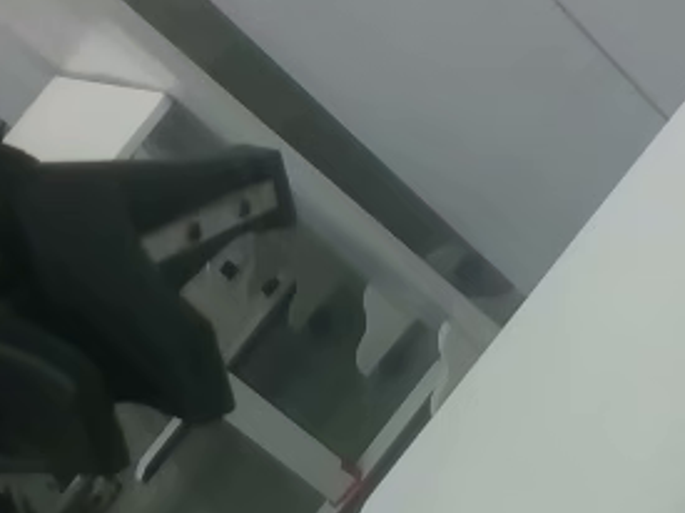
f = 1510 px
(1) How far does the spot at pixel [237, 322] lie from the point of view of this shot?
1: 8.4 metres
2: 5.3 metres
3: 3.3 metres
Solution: 3
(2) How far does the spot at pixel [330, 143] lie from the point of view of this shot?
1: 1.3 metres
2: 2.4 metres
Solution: 2
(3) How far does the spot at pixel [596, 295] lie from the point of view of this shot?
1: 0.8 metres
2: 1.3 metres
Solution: 1
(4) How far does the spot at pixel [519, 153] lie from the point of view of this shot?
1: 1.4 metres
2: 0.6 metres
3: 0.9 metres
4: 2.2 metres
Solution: 4
